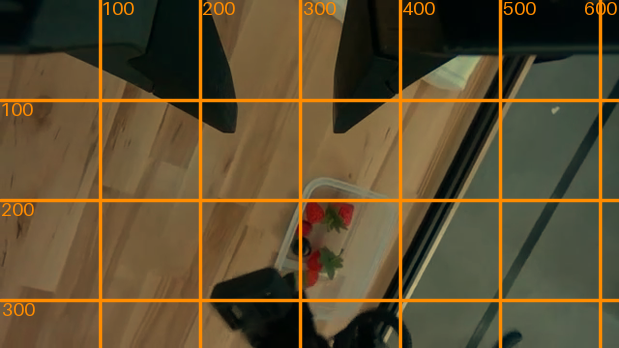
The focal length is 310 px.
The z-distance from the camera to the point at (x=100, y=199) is 35.3 cm.
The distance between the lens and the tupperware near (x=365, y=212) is 42.2 cm.
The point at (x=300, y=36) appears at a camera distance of 34.4 cm.
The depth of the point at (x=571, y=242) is 171.5 cm.
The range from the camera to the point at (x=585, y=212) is 167.8 cm.
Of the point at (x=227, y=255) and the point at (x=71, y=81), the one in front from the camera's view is the point at (x=71, y=81).
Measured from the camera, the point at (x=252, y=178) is 38.0 cm away.
